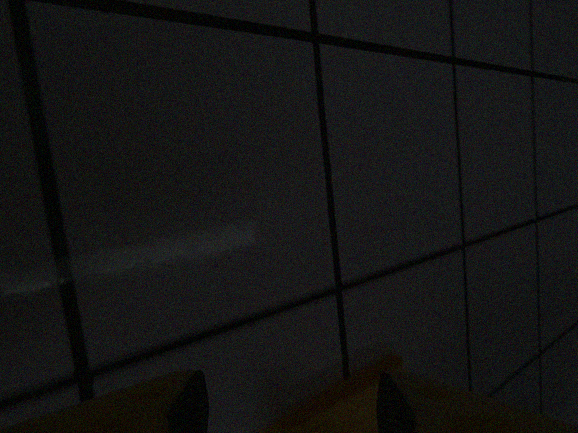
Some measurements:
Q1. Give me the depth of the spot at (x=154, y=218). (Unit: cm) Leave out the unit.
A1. 12.6

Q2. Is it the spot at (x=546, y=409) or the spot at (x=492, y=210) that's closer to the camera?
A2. spot at (x=492, y=210)

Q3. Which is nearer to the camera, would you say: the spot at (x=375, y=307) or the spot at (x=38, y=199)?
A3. spot at (x=38, y=199)

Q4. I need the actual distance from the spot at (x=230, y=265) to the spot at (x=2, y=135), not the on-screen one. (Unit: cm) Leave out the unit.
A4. 7.4

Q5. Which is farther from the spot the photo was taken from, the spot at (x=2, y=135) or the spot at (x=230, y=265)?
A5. spot at (x=230, y=265)

